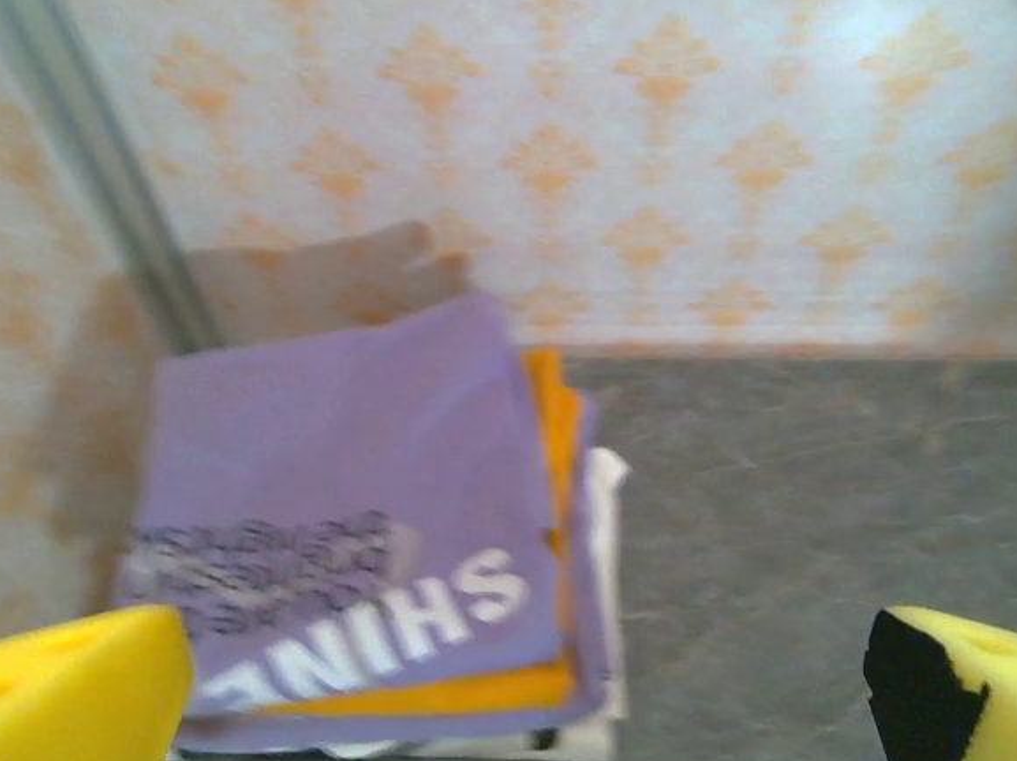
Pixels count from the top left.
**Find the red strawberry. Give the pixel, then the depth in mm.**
No red strawberry visible

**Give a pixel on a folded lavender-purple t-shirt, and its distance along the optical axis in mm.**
(344, 476), 358 millimeters

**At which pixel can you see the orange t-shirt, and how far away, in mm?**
(552, 427), 387 millimeters

